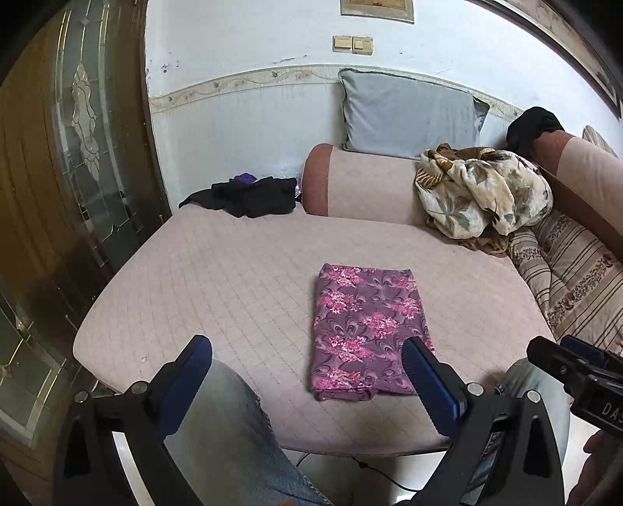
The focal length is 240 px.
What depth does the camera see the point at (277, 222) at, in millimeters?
792 millimeters from the camera.
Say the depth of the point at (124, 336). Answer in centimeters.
It's 40.5 centimeters away.
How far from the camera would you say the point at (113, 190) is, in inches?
Somewhere near 30.8 inches.
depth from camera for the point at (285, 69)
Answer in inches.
Close to 30.0 inches.
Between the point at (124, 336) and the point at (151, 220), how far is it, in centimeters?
Roughly 88.4 centimeters in a straight line.
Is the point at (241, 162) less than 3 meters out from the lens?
Yes.
